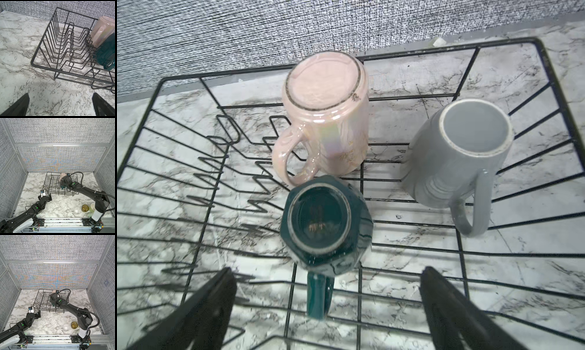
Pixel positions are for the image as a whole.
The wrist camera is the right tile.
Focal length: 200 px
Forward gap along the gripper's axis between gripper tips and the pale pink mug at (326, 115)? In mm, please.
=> 108 millimeters
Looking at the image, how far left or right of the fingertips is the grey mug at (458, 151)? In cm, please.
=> Right: 10.3 centimeters
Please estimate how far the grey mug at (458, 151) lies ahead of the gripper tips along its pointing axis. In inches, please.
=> 3.0 inches
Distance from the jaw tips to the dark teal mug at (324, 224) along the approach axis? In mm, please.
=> 45 millimeters
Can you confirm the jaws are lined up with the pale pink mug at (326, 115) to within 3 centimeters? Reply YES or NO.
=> NO
